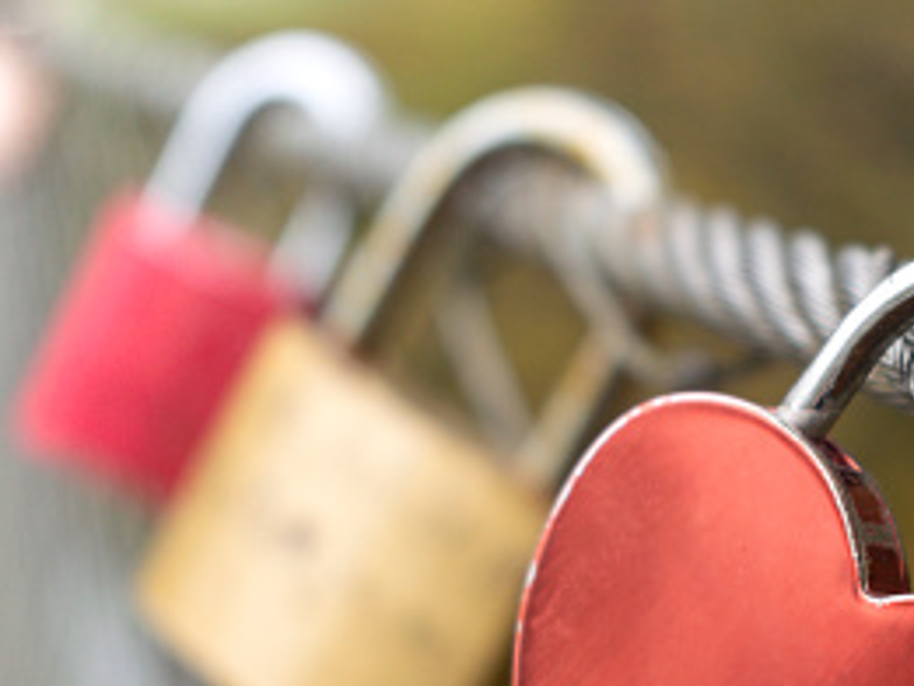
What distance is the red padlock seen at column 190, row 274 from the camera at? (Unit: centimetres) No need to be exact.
31cm

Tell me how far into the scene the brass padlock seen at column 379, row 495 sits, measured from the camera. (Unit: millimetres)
244mm

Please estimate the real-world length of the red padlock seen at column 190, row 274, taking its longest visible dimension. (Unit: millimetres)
61mm

